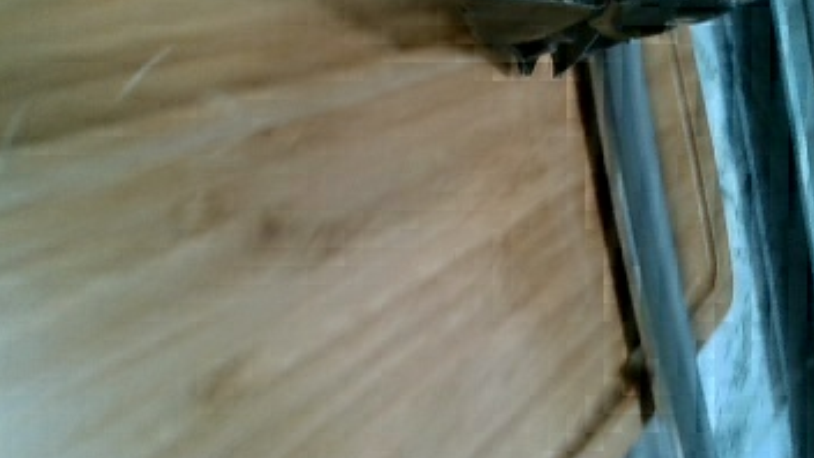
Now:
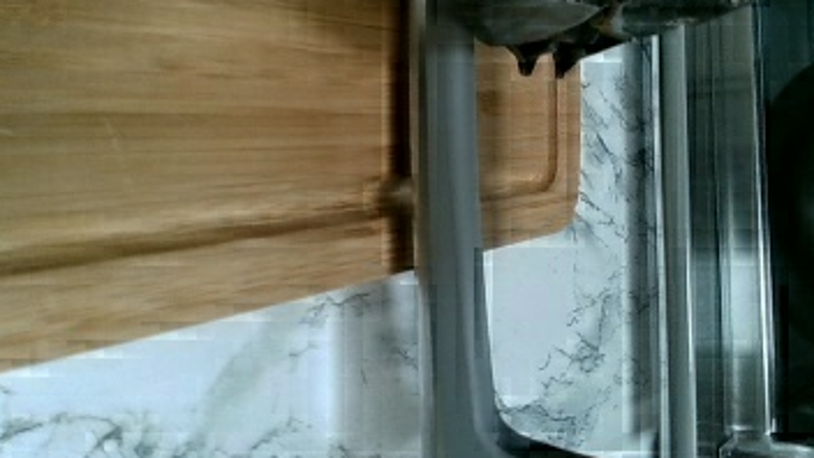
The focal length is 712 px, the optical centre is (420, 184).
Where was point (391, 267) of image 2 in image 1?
[642, 423]
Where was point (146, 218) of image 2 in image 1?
out of view
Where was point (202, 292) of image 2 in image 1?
out of view
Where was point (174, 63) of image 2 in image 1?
[509, 377]
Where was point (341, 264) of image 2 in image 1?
[615, 449]
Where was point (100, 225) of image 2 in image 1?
out of view
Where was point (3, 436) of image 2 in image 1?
out of view
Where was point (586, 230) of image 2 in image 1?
hidden
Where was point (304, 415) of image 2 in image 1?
out of view
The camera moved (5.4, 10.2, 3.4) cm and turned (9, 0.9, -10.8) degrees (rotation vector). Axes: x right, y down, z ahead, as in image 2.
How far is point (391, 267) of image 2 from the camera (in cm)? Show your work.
In image 1: (642, 423)
Lens distortion: small
Without the rotation = (642, 423) rotated by (-9, -0.9, 10.8) degrees = (583, 594)
Parallax in y = 594 - 267 = 327 px
Pixels from centre = 594 - 184 = 410 px
Depth = (focal length × move down - pixels from centre × move ahead) / parallax = (712 × 10.2 - 410 × 3.4) / 327 = (7262.4 - 1394) / 327 = 5868.4 / 327 = 17.9 cm
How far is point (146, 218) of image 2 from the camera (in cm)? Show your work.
In image 1: out of view, so can't triangulate
Depth by eye ≈ 13.0 cm
